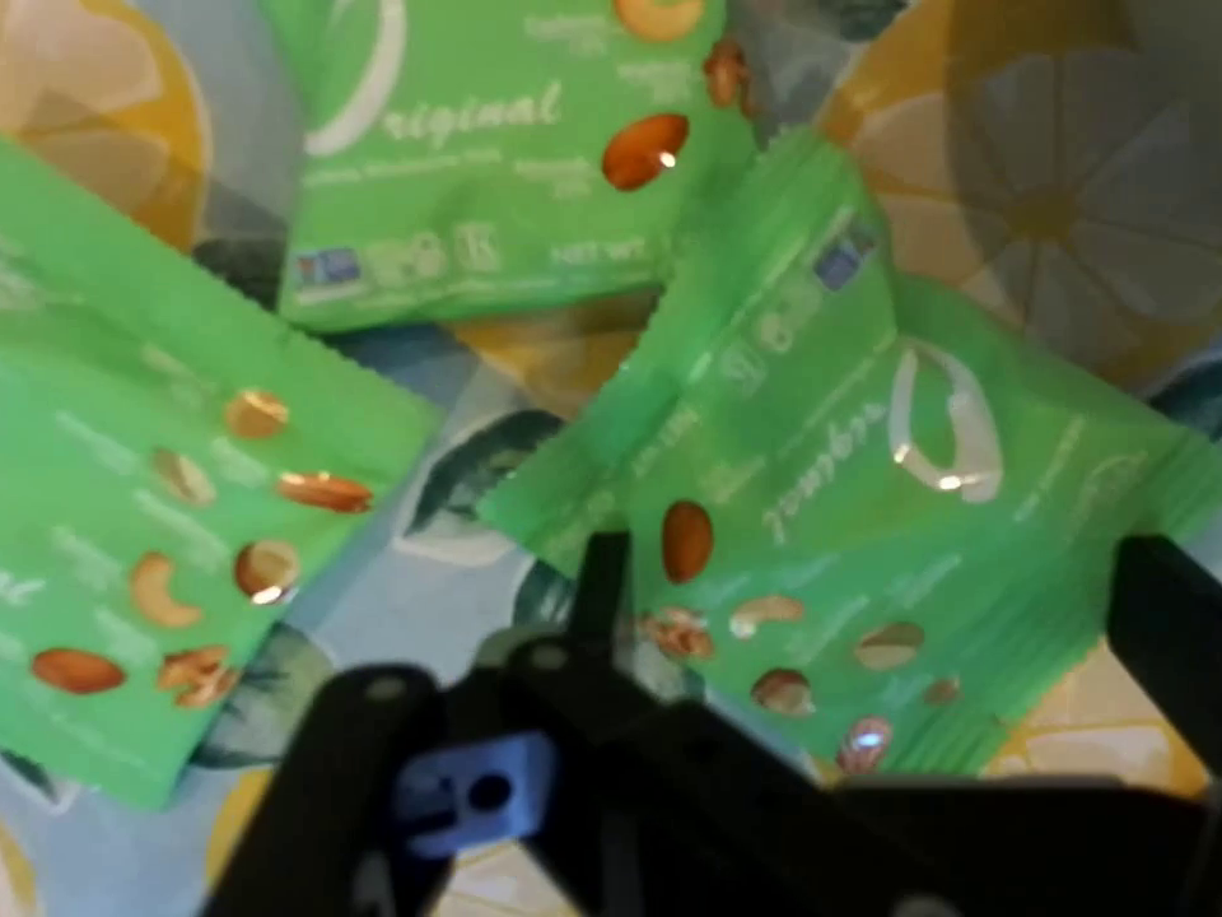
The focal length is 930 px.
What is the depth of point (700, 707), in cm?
9.9
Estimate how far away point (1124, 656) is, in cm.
15.9
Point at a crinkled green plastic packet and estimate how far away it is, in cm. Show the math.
Position in the image: (527, 129)
Edges: (306, 165), (751, 138)
Size in pixels = sqrt((751 - 306)**2 + (165 - 138)**2) = 446 px
Real size ~ 6.8 cm
Distance = focal length * real size / size in pixels = 930 * 6.8 / 446 = 14.2 cm
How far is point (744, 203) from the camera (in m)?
0.134
